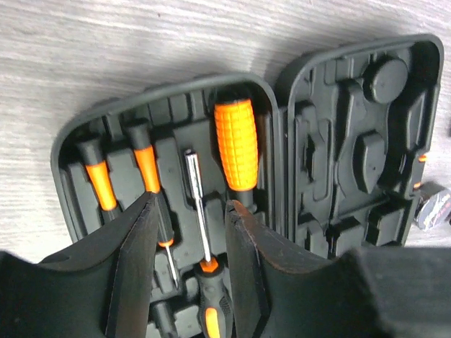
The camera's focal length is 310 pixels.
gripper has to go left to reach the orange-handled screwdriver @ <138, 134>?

yes

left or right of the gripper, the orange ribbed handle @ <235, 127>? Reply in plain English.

To reach the orange ribbed handle @ <235, 127>, the hand has to go right.

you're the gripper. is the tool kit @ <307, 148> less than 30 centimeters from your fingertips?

yes

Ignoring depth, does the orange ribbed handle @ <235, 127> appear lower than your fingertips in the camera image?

No.

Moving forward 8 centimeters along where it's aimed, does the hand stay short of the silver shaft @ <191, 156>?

no

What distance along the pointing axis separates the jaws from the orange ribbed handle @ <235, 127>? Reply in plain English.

Along the gripper's pointing direction, the orange ribbed handle @ <235, 127> lies ahead of the fingertips by 6.6 centimeters.

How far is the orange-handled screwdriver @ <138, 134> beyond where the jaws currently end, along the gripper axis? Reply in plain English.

Measured along the approach axis, the fingertips are short of the orange-handled screwdriver @ <138, 134> by 4.9 centimeters.

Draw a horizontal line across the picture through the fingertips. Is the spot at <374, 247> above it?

No.

